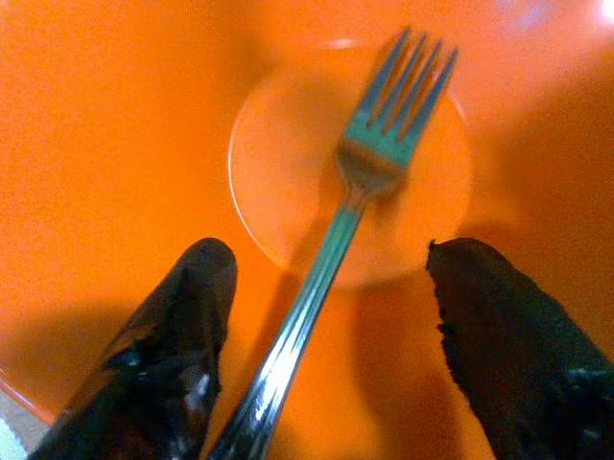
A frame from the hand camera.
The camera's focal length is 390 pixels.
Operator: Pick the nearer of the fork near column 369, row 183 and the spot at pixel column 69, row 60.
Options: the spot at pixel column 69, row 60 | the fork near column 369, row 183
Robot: the spot at pixel column 69, row 60
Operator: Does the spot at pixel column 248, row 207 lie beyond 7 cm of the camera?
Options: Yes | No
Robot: Yes
